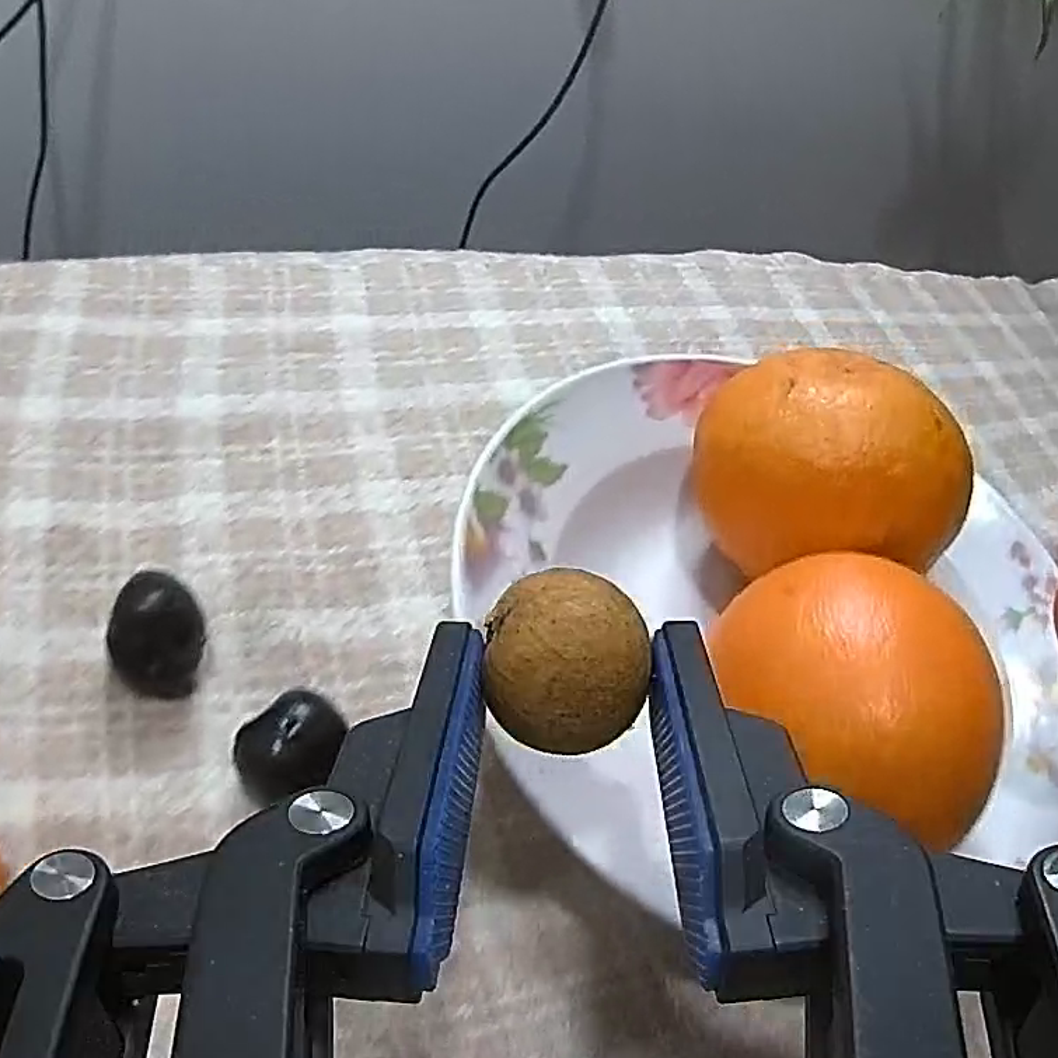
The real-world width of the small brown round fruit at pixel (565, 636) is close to 2.2 cm.
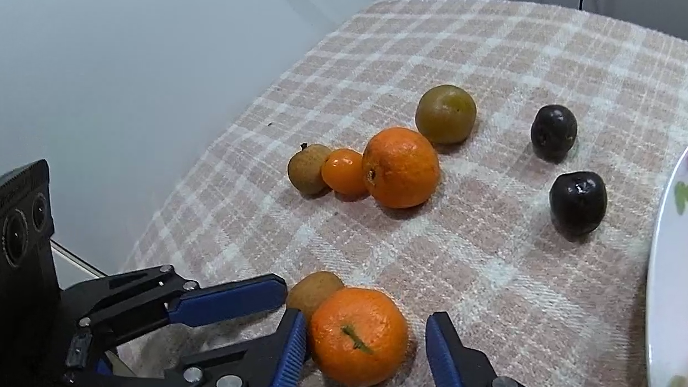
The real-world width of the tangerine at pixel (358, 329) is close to 3.4 cm.
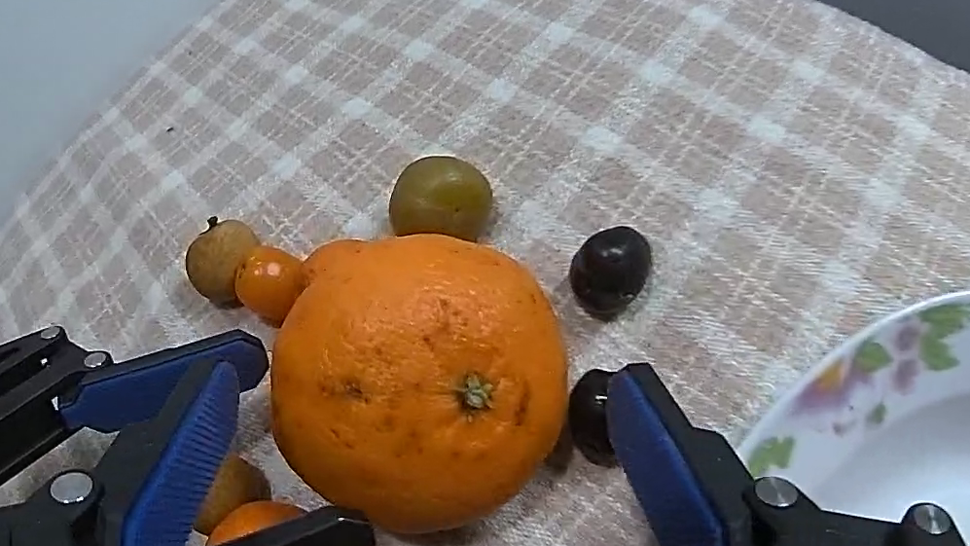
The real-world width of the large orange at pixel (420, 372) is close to 6.6 cm.
